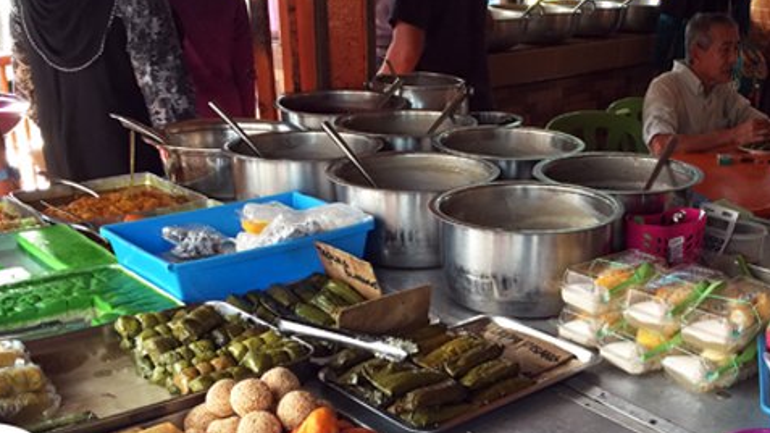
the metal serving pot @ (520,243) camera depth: 1.84 m
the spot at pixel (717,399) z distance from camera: 1.68 m
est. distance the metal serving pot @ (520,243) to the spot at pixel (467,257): 0.09 m
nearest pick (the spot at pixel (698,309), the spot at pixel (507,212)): the spot at pixel (698,309)
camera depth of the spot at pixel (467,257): 1.88 m
